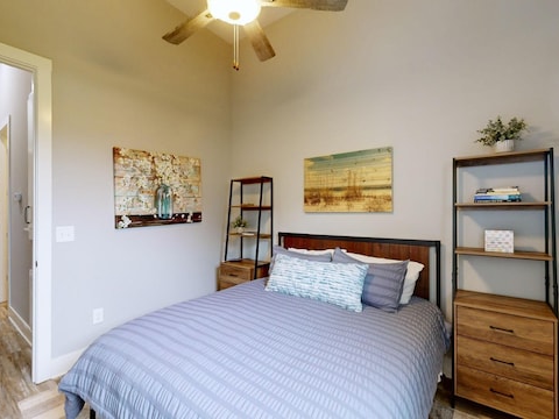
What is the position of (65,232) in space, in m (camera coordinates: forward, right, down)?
(2.15, -1.70, 0.18)

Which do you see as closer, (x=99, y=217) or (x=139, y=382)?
(x=139, y=382)

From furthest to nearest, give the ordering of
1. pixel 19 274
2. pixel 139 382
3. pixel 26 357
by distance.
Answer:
pixel 19 274 > pixel 26 357 > pixel 139 382

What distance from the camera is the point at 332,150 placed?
2987 mm

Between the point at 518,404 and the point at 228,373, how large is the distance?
1779 mm

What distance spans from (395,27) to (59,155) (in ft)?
9.87

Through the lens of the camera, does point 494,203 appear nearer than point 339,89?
Yes

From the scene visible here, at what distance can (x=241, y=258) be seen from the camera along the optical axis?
144 inches

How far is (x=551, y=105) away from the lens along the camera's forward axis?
2.11 meters

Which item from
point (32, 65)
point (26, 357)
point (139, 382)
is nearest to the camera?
point (139, 382)

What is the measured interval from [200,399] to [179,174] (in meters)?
2.42

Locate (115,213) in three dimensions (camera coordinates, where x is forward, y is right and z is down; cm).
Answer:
(249, -148, 4)

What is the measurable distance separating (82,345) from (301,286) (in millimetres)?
1884

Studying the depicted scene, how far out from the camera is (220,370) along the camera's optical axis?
4.01 feet

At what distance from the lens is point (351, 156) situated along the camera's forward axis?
9.41 ft

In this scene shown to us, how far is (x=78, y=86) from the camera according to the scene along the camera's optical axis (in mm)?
2236

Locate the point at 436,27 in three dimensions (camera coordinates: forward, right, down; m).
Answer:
(2.49, 1.25, -1.48)

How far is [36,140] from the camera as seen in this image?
1.99m

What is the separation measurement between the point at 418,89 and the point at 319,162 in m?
1.04

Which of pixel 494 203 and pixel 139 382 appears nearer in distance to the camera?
pixel 139 382

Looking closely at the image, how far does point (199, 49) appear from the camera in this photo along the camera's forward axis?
3.33 m

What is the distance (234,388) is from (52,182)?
2.03 meters

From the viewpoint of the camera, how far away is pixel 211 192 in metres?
3.49
